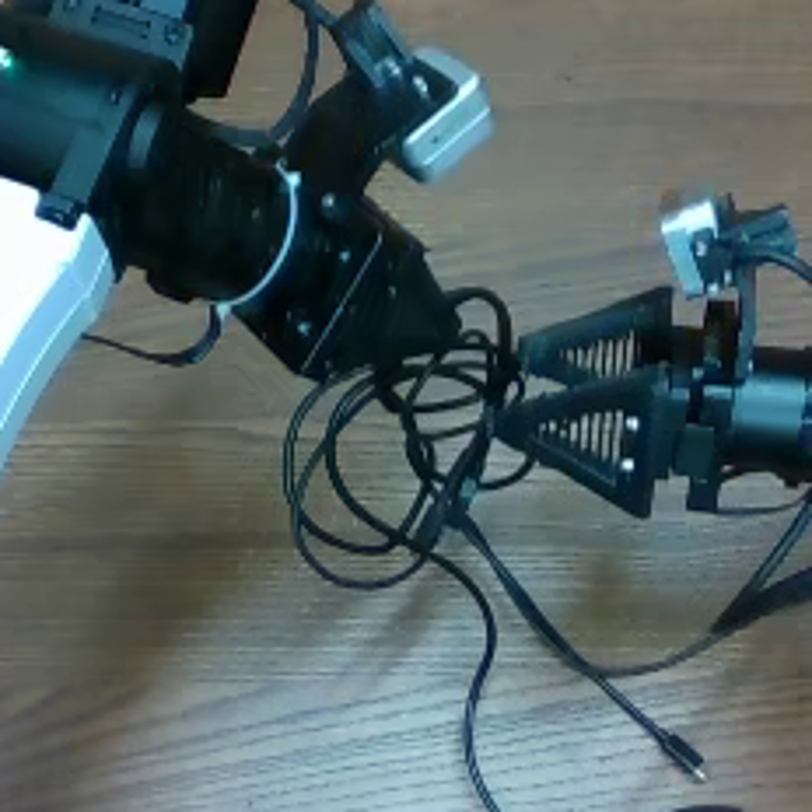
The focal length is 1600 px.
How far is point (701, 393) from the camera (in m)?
0.684
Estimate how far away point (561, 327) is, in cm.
77.4
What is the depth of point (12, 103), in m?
0.472
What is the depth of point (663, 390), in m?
0.681
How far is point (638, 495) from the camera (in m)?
0.705
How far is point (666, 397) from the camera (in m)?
0.678
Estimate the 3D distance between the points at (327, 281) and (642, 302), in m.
0.220
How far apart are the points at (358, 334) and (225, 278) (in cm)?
8.7
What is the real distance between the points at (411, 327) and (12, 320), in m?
0.257
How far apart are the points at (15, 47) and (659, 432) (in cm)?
33.1
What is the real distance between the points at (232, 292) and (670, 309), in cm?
25.5
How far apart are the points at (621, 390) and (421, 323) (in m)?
0.092
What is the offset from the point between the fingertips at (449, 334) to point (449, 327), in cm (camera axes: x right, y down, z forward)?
0.0, -0.2, -0.8
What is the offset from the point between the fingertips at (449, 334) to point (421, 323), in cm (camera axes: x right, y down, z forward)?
-1.2, -0.4, -0.7
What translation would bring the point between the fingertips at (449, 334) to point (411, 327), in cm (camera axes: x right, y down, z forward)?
-1.7, -0.2, -1.0
